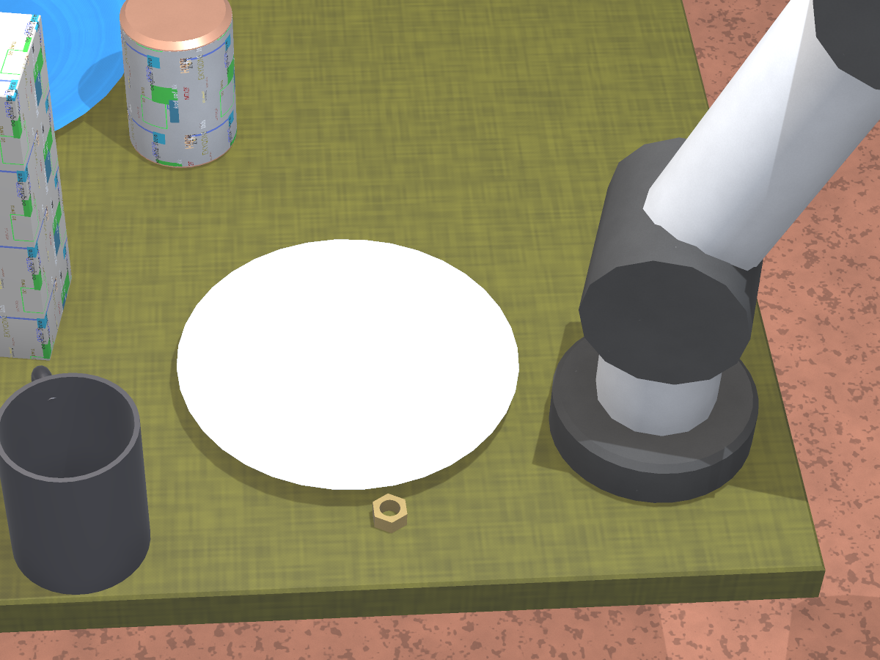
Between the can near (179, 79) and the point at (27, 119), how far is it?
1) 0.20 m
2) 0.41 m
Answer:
1)
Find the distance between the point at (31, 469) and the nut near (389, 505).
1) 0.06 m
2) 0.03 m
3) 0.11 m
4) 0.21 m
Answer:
4)
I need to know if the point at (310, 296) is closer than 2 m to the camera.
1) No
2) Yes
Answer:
2)
